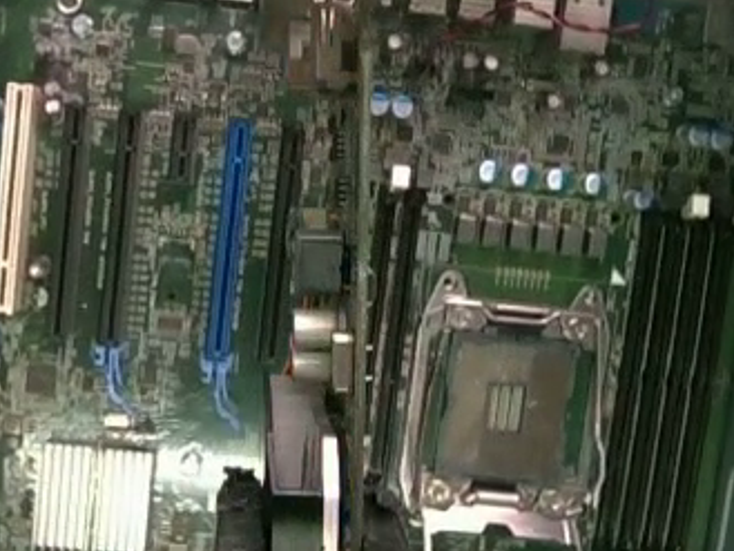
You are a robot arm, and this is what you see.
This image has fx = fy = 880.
From the lens, point (378, 184) is about 0.336m away.
The distance from the camera to the square metal-framed processor socket at pixel (500, 402) comes out to 0.357m.
The direct distance between the square metal-framed processor socket at pixel (500, 402) and point (378, 184) works out to 0.100m.
